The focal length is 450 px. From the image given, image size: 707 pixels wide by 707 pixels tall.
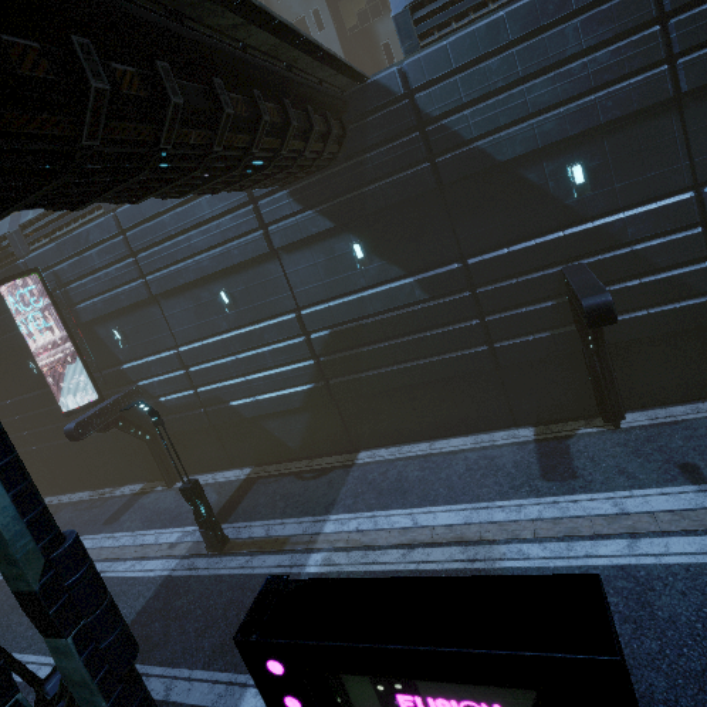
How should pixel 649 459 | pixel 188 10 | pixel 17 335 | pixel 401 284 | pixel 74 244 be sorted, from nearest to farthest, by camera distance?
pixel 188 10 < pixel 649 459 < pixel 401 284 < pixel 74 244 < pixel 17 335

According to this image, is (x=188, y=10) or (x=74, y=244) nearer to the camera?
(x=188, y=10)

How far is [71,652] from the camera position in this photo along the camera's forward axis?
3784mm

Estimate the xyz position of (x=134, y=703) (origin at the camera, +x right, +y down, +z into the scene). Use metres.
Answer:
(-1.97, 3.11, 4.19)

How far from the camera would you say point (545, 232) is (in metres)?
13.5

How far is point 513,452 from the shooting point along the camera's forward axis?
14656 millimetres

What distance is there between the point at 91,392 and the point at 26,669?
1876cm

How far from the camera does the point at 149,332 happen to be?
62.0ft

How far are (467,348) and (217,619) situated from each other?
34.9 feet

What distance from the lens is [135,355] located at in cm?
1963

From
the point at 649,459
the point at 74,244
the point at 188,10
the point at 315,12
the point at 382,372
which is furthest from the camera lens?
the point at 315,12

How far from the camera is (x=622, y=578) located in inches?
381

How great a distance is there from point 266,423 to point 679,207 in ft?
50.5

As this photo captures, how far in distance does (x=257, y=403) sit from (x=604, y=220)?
13.4 meters

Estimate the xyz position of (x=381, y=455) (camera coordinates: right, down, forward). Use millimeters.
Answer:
(959, 3677, 17187)

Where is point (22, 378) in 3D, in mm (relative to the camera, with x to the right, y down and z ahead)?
(-17070, 1245, 22444)

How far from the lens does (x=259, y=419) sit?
18.9 metres

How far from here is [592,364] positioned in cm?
1389

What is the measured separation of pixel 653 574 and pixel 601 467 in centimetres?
351

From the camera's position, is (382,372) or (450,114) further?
(382,372)

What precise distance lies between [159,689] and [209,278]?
12.4 m

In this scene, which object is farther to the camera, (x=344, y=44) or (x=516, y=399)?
(x=344, y=44)

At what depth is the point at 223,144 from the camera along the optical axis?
743cm
